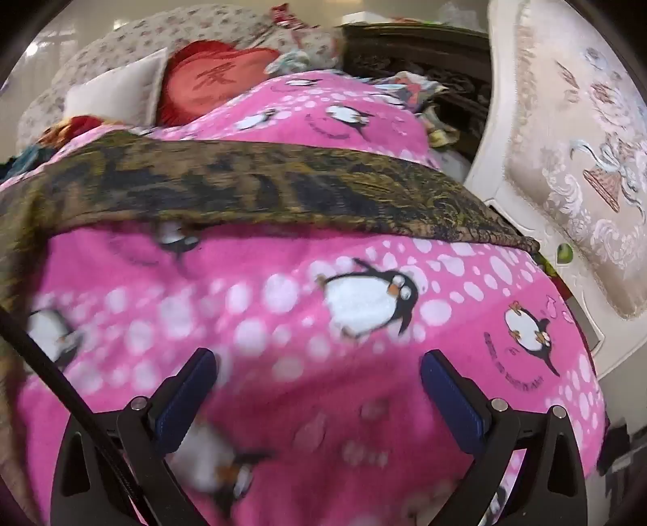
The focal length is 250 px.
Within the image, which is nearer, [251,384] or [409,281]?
[251,384]

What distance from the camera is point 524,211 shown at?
0.243 meters

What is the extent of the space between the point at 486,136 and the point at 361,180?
0.235m

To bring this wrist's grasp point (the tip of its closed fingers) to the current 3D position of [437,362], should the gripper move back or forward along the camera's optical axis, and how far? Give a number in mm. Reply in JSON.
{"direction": "back", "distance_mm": 34}

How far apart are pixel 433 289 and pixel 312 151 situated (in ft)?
0.457

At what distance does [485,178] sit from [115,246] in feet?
1.365

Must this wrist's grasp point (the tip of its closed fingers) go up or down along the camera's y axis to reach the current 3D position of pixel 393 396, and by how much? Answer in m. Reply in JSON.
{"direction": "down", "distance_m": 0.023}

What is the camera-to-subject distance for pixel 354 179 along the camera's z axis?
0.174 meters

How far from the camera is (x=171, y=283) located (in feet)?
0.438

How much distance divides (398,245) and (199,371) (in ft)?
0.435

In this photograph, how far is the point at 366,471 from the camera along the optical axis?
91 mm

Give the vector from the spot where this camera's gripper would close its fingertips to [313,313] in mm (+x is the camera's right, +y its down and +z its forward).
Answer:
(-4, -18, 2)

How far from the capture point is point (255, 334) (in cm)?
12.6

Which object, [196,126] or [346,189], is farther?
[196,126]

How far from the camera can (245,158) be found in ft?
0.529

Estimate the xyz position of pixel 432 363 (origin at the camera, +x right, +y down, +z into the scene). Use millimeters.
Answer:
(52, 38, 100)

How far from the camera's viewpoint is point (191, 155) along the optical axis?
149 millimetres

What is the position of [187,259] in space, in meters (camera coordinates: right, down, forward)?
(-0.081, -0.012, 0.140)

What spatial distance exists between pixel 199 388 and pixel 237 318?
1.91 inches

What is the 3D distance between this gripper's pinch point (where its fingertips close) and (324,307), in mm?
22

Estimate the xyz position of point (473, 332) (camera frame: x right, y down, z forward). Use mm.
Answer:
(94, 32, 127)

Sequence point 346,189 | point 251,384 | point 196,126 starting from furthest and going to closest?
point 196,126, point 346,189, point 251,384

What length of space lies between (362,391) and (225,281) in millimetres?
97

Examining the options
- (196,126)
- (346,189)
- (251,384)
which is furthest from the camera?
(196,126)

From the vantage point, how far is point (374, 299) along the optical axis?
0.448 ft

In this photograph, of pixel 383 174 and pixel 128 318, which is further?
pixel 383 174

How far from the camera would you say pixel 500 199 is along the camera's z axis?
267 millimetres
